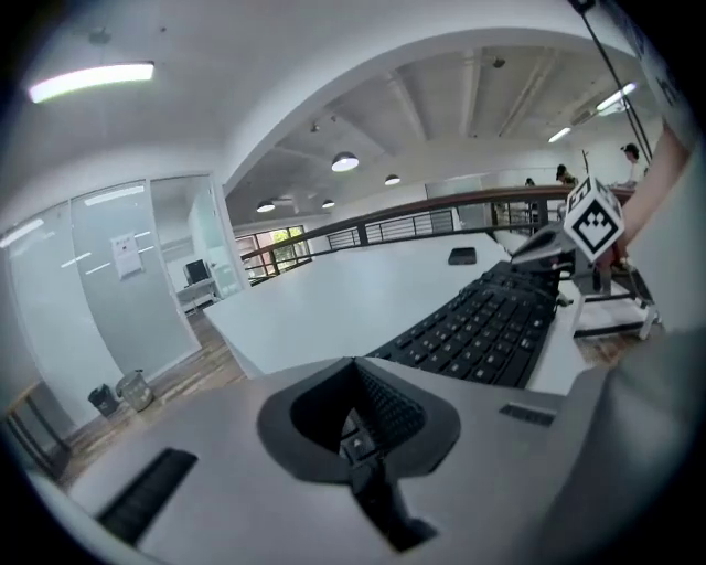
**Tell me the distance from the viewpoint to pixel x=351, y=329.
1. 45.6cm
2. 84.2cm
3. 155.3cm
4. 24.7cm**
4

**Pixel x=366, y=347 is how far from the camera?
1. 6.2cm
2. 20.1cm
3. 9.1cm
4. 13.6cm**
2

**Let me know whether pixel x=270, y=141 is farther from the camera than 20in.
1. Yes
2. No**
1

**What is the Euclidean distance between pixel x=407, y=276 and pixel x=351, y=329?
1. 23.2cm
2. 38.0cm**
1

